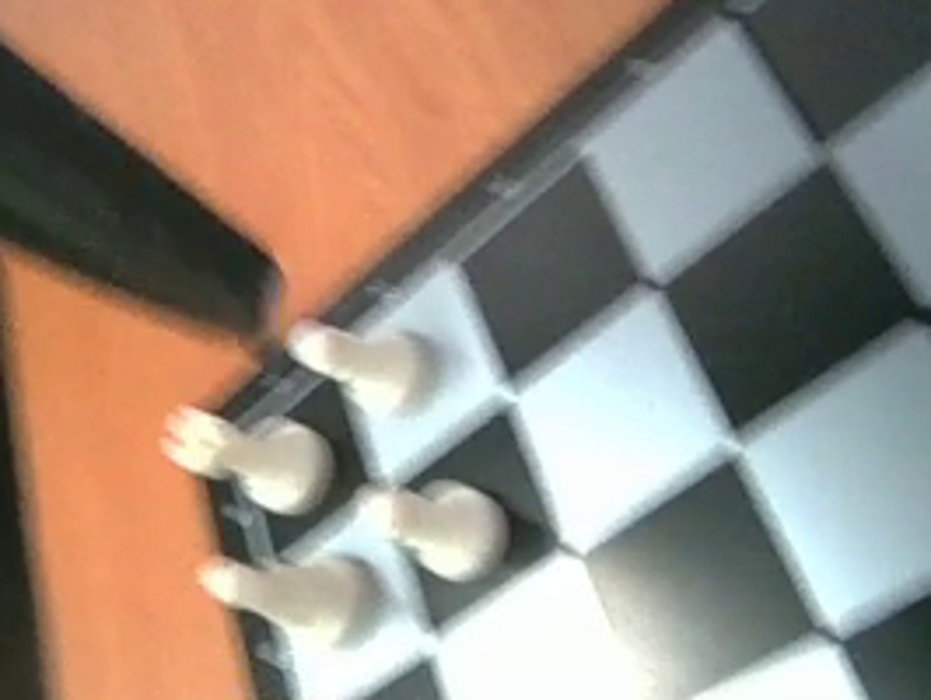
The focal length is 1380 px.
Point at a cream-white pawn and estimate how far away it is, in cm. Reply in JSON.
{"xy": [386, 372], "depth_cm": 24.9}
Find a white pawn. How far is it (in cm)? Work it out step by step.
Pixel: (285, 467)
Opposite edges: (176, 412), (323, 486)
Span in the image = sqrt((323 - 176)^2 + (486 - 412)^2) = 165 px
Actual span ≈ 3.2 cm
Distance from the camera = focal length * actual span / span in the image = 1380 * 3.2 / 165 = 26.8 cm
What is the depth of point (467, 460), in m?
0.240
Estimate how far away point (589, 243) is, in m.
0.231
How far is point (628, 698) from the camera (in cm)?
20.5
